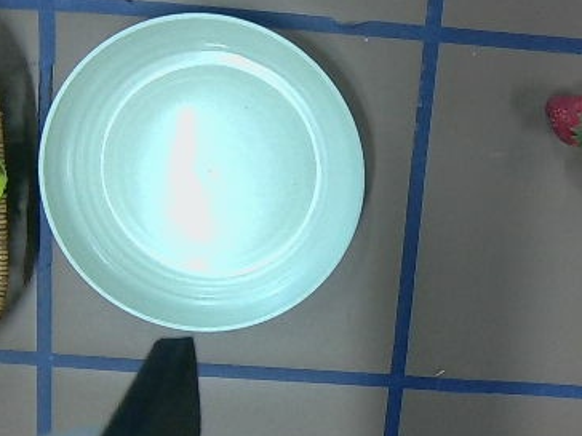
- From where this photo was taken, how far away is the point at (202, 26)? (in metres) A rough figure will do.
- 0.44 metres.
- I want to know how far the point at (328, 134) is from the camera. (in metres) A rough figure will do.
- 0.46 metres.
- How far from the camera would you say the point at (274, 27) is? (in metres) A rough figure will do.
- 0.46 metres.
- Distance from the point at (251, 424) to the point at (202, 26)? (in metres) A rough figure will do.
- 0.27 metres.
- Can you tell how much farther the camera is from the point at (251, 424) than from the point at (347, 19)? (in metres) A rough figure will do.
- 0.08 metres.
- So how far away from us is the point at (426, 286) in this picture? (in metres) A rough figure will do.
- 0.50 metres.
